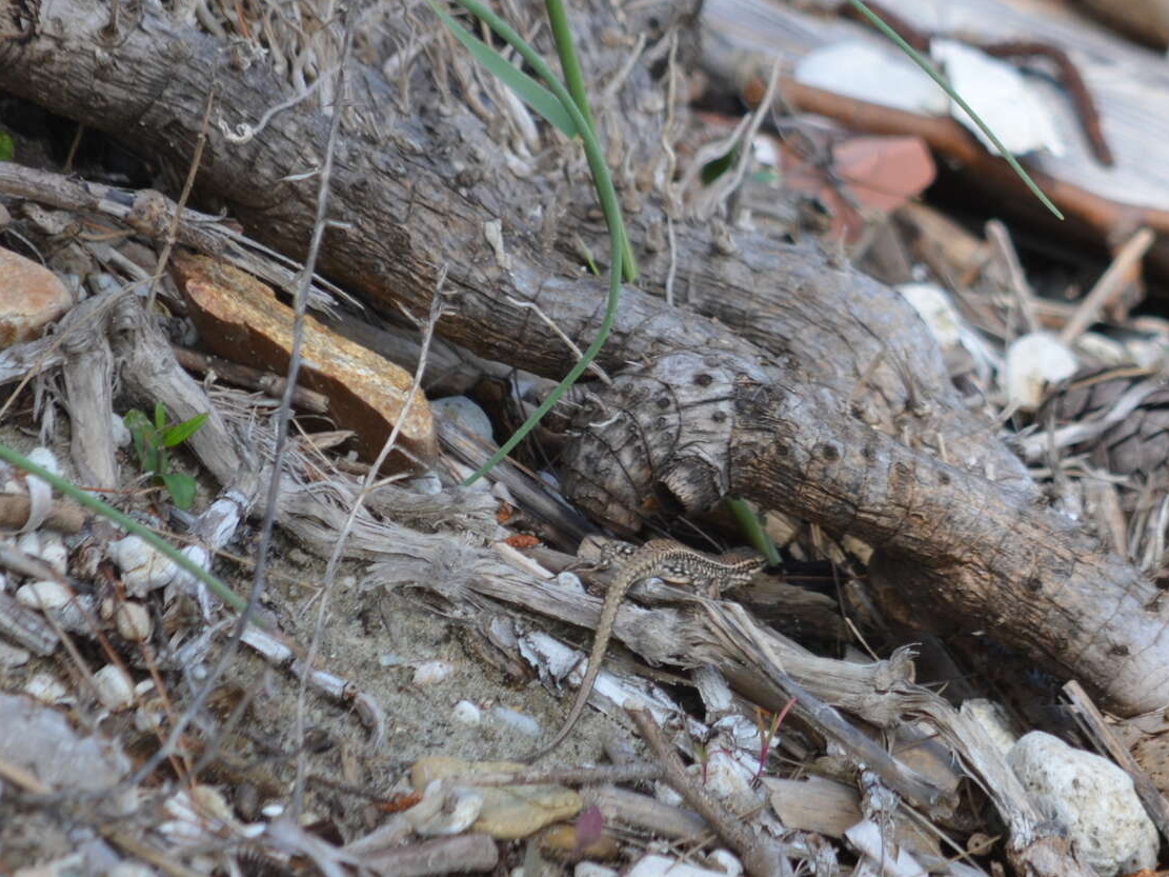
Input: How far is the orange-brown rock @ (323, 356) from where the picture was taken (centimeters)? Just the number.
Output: 41.0
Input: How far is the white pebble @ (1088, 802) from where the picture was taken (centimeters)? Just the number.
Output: 39.1
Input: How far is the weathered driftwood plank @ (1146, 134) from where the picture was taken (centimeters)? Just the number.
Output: 63.1
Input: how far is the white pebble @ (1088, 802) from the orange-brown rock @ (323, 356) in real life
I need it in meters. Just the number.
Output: 0.191
